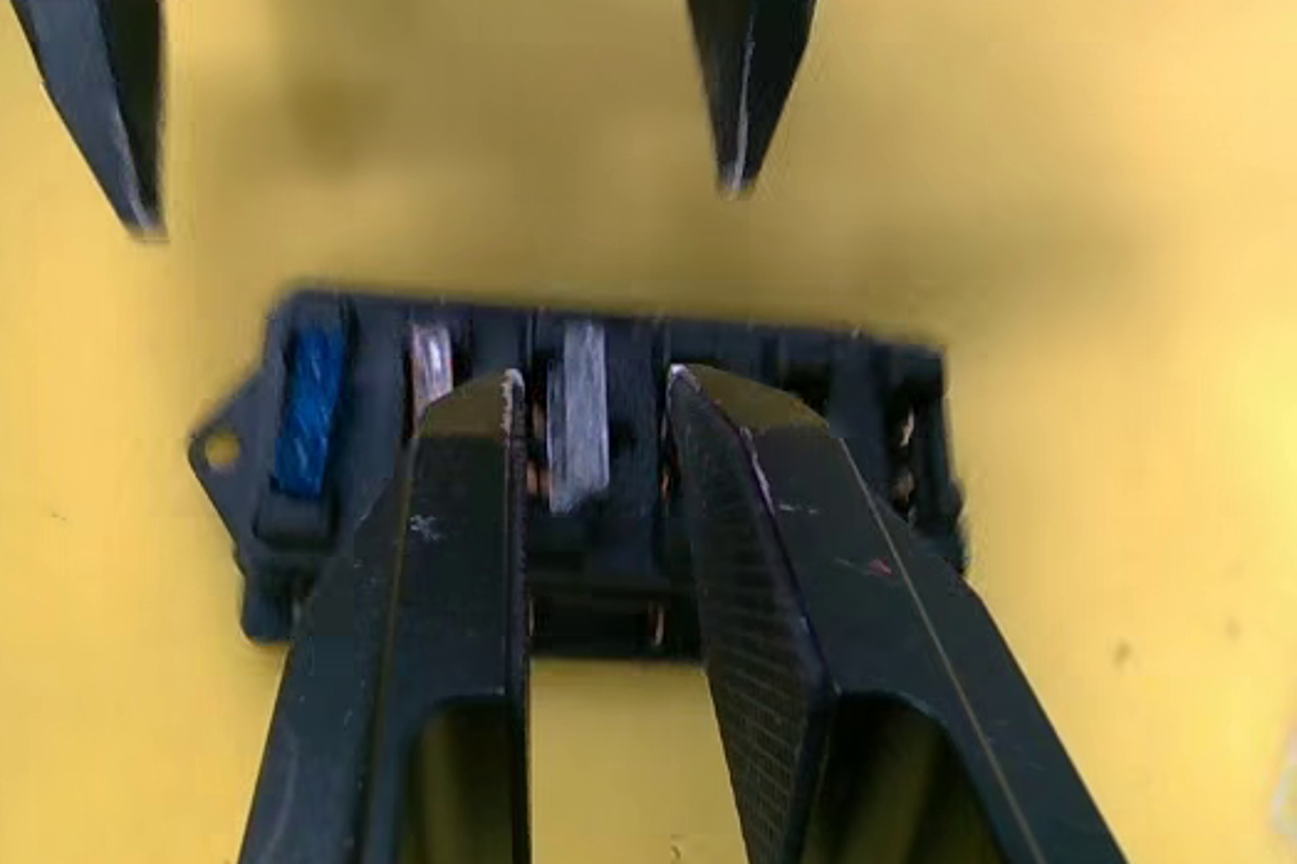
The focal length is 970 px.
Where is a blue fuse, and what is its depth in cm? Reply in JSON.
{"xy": [318, 370], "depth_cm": 13.6}
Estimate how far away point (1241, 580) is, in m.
0.154
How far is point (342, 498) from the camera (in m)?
0.132
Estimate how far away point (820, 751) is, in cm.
6.0
